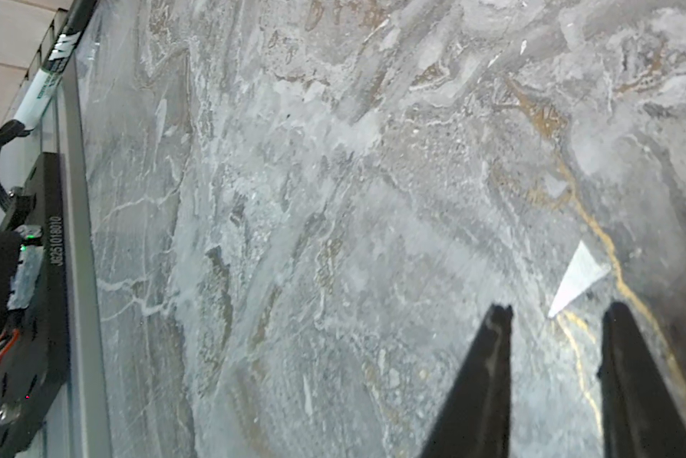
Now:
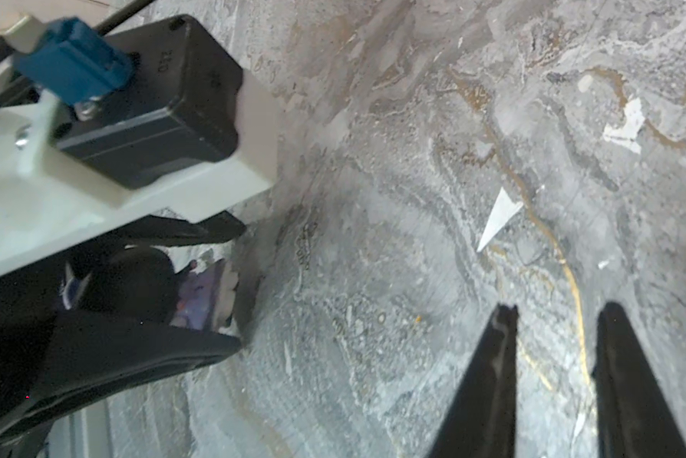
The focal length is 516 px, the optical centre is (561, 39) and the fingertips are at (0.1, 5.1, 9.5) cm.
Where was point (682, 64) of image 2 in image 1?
out of view
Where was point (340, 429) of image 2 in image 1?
out of view
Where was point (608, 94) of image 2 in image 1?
out of view
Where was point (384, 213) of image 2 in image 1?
[425, 244]
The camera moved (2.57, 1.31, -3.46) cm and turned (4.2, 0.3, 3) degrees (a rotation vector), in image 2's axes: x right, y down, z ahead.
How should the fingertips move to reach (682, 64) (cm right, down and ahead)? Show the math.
Match in image 1: out of view, so can't triangulate
Depth: about 13.6 cm
Right of the camera = (x - centre x) * depth / focal length = (682 - 561) * 13.6 / 516 = 3.2 cm
Down from the camera = (y - centre y) * depth / focal length = (64 - 39) * 13.6 / 516 = 0.7 cm
From the fingertips = (right, down, depth) - fingertips = (3.2, 0.7, 13.6) - (0.1, 5.1, 9.5) = (3.1, -4.4, 4.1) cm
Between the fingers? no
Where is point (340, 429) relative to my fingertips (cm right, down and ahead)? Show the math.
Match in image 1: out of view, so can't triangulate
Depth: about 17.0 cm
Right of the camera: about -7.3 cm
Down from the camera: about 12.0 cm
From the fingertips = (right, down, depth) - fingertips = (-7.3, 12.0, 17.0) - (0.1, 5.1, 9.5) = (-7.4, 6.9, 7.5) cm
Between the fingers? no
